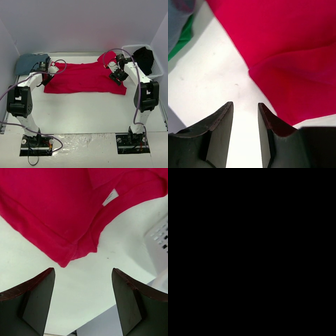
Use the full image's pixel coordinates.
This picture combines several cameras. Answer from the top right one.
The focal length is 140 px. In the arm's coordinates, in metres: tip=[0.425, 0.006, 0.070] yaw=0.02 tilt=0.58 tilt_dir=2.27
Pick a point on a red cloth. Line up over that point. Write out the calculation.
Red cloth: at (309, 53)
Going straight down, the gripper lands at: (260, 87)
Gap right in the image ≈ 0.055 m
Gap up in the image ≈ 0.050 m
Image right, in the arm's axes = (cos(yaw), sin(yaw)) = (cos(0.02), sin(0.02)) = (1.000, 0.020)
Image up, in the arm's axes = (-sin(yaw), cos(yaw)) = (-0.020, 1.000)
Move = gap right * image right + gap up * image up = 0.055 * (1.000, 0.020) + 0.050 * (-0.020, 1.000) = (0.054, 0.051) m
New position = tip + move = (0.425, 0.006) + (0.054, 0.051) = (0.479, 0.057) m
Length of the move = sqrt(0.054^2 + 0.051^2) = 0.074 m
Lined up before moving (within 0.02 m)? 0.074 >= 0.02, so no
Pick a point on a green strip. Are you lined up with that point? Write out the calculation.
Green strip: at (181, 41)
Going straight down, the gripper lands at: (260, 87)
Gap right in the image ≈ -0.105 m
Gap up in the image ≈ 0.057 m
Image right, in the arm's axes = (cos(yaw), sin(yaw)) = (cos(0.02), sin(0.02)) = (1.000, 0.020)
Image up, in the arm's axes = (-sin(yaw), cos(yaw)) = (-0.020, 1.000)
Move = gap right * image right + gap up * image up = -0.105 * (1.000, 0.020) + 0.057 * (-0.020, 1.000) = (-0.106, 0.055) m
New position = tip + move = (0.425, 0.006) + (-0.106, 0.055) = (0.319, 0.061) m
Length of the move = sqrt((-0.106)^2 + 0.055^2) = 0.119 m
Lined up (within 0.02 m)? 0.119 >= 0.02, so no
